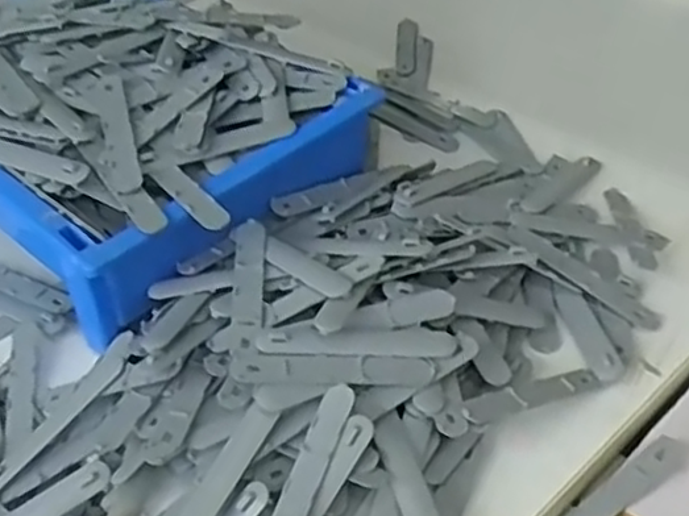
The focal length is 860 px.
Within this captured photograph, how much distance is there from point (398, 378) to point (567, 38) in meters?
0.442

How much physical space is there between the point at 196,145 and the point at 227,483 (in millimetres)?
178

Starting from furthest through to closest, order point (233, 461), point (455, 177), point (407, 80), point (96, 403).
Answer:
1. point (407, 80)
2. point (455, 177)
3. point (96, 403)
4. point (233, 461)

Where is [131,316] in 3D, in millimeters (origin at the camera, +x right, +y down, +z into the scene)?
(-113, 31, 447)

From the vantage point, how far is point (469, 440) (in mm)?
417

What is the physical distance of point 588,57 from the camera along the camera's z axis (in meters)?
0.713

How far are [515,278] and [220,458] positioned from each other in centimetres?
20.5

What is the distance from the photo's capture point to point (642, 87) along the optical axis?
67.3 cm

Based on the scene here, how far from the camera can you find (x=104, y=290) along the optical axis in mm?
422

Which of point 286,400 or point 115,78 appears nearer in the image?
point 286,400

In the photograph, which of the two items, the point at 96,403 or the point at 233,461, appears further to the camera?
the point at 96,403

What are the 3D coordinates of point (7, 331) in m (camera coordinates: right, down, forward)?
(-0.194, 0.042, 0.479)

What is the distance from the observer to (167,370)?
40.3 cm

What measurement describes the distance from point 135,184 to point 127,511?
160 mm

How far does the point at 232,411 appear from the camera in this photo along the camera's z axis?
1.276 ft

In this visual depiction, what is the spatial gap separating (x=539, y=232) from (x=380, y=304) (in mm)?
137

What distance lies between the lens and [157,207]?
428mm

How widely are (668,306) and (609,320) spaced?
0.135 feet

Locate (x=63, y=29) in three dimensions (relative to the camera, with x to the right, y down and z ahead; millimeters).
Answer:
(-169, -137, 516)

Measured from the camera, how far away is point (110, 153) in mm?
445

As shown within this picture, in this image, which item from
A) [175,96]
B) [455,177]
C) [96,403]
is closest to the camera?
[96,403]

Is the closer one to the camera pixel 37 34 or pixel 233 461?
pixel 233 461

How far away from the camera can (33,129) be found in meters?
0.466
